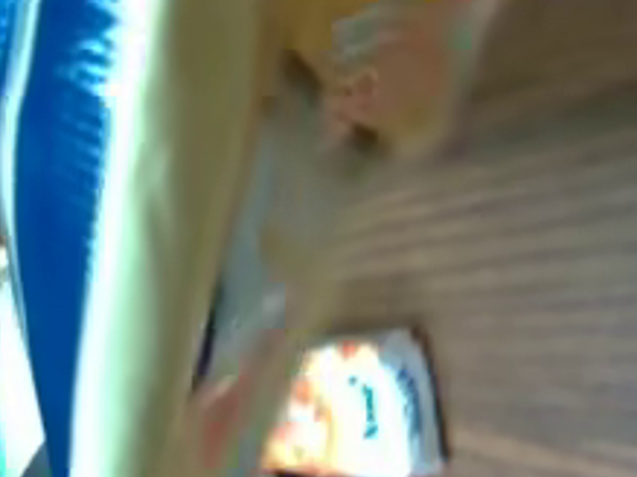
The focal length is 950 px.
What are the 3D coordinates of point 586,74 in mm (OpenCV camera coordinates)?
(75, -49, 296)

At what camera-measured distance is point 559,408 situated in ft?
1.081

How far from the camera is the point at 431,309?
1.154 feet

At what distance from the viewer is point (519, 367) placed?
33.5cm

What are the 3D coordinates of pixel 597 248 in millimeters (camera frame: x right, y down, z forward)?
(79, 2, 307)

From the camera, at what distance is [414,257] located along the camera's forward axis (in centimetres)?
35.1

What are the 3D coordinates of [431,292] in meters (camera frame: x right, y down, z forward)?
(0.037, 0.018, 0.350)

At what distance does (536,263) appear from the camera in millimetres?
322

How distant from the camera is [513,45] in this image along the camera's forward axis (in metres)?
0.308

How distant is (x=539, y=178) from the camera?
1.030 ft

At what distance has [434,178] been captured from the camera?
0.338 metres

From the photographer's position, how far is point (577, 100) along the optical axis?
0.300m
